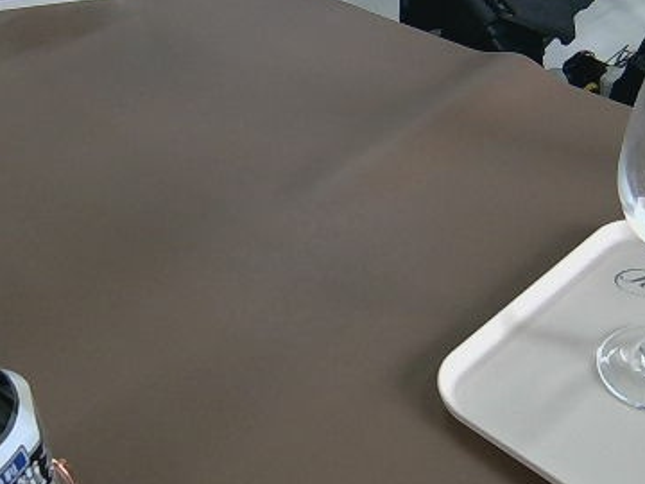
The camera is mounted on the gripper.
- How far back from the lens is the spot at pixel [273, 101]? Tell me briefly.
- The spot at pixel [273, 101] appears at a camera distance of 0.804m.
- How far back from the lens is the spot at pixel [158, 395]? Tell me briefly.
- The spot at pixel [158, 395] appears at a camera distance of 0.529m.
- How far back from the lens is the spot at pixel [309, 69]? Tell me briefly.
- The spot at pixel [309, 69] appears at a camera distance of 0.847m.
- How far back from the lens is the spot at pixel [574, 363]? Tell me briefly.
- The spot at pixel [574, 363] appears at a camera distance of 0.510m.
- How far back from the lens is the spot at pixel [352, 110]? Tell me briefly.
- The spot at pixel [352, 110] appears at a camera distance of 0.774m.
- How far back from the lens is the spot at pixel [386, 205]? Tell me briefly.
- The spot at pixel [386, 205] appears at a camera distance of 0.657m.
